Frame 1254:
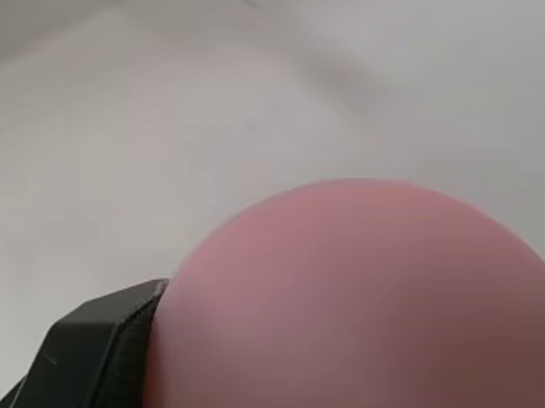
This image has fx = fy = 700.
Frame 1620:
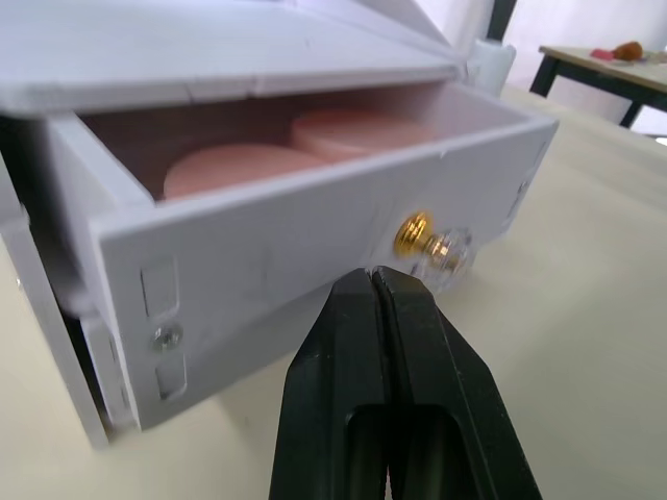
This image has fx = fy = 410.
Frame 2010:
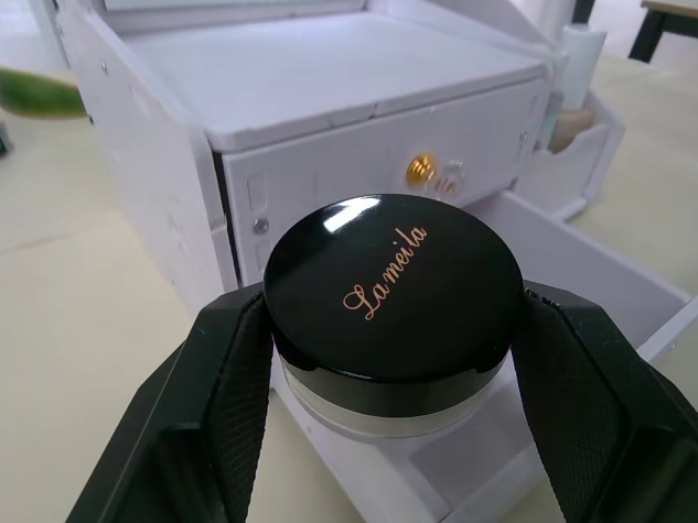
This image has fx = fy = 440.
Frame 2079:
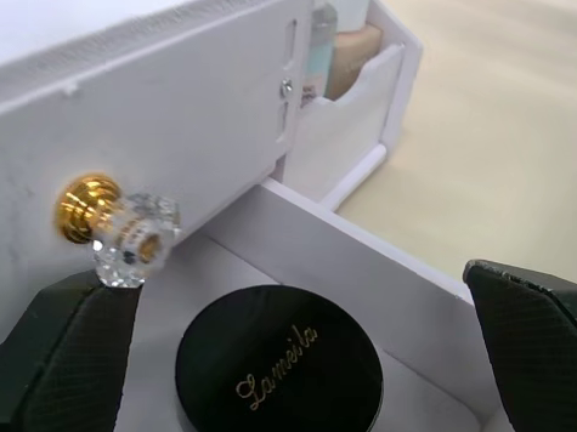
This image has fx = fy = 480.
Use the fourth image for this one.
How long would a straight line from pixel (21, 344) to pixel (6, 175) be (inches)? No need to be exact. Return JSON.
{"estimate_in": 1}
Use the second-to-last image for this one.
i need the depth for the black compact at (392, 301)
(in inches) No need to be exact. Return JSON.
{"estimate_in": 3}
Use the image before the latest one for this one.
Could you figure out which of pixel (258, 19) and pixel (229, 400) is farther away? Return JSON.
{"estimate": "pixel (258, 19)"}
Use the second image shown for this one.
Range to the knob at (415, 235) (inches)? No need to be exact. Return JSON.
{"estimate_in": 4}
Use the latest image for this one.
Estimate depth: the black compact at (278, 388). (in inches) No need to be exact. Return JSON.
{"estimate_in": 4}
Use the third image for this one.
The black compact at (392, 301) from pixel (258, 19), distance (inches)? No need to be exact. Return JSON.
{"estimate_in": 10}
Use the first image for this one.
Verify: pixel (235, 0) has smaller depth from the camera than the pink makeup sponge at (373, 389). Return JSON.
{"estimate": false}
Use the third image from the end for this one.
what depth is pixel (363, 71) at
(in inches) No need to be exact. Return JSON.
{"estimate_in": 5}
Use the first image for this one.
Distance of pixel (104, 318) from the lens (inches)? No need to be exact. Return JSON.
{"estimate_in": 3}
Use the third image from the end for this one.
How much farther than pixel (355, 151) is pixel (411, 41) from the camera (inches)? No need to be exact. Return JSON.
{"estimate_in": 2}
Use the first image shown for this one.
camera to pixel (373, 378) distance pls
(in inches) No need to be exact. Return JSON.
{"estimate_in": 3}
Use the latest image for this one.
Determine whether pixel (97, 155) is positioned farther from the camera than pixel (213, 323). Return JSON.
{"estimate": false}
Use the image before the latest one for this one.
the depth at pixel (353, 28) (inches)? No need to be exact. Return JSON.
{"estimate_in": 10}
